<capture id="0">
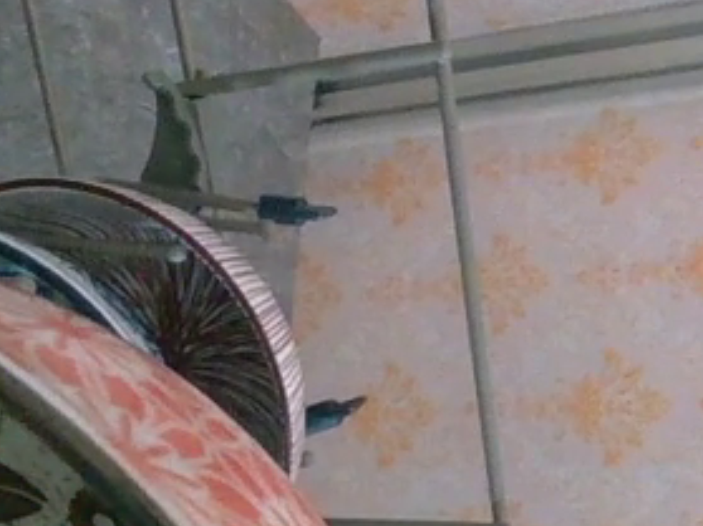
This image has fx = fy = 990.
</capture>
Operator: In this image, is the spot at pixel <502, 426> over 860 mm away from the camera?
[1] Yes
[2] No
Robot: 2
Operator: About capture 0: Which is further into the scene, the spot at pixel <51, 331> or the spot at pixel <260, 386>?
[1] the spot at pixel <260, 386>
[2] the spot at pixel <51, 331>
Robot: 1
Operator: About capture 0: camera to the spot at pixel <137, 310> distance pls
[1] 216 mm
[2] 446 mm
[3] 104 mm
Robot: 1
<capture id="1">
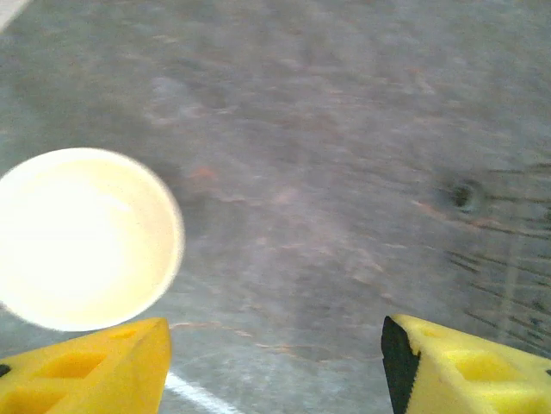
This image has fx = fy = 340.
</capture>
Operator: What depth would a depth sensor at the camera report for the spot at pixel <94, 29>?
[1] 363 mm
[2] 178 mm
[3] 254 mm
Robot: 3
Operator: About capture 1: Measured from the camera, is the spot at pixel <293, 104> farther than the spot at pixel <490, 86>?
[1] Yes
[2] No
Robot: 2
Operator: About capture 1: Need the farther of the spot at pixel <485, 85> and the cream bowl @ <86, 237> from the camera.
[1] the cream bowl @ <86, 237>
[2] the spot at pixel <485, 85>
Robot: 2
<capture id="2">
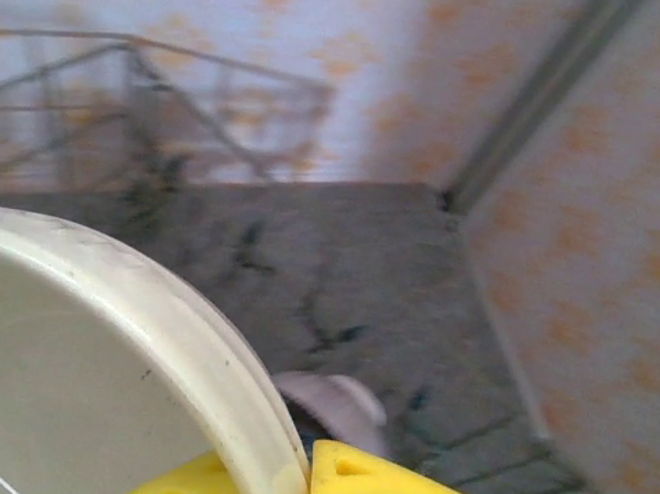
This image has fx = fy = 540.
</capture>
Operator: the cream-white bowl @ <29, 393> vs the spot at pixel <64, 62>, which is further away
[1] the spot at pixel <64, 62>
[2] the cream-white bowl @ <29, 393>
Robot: 1
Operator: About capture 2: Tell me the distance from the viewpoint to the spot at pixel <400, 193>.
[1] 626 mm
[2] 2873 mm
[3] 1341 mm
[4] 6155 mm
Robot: 1
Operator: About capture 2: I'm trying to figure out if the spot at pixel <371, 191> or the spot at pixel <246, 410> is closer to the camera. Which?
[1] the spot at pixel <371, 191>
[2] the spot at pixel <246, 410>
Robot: 2
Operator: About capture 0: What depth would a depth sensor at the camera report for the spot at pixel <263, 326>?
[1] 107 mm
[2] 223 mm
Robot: 2
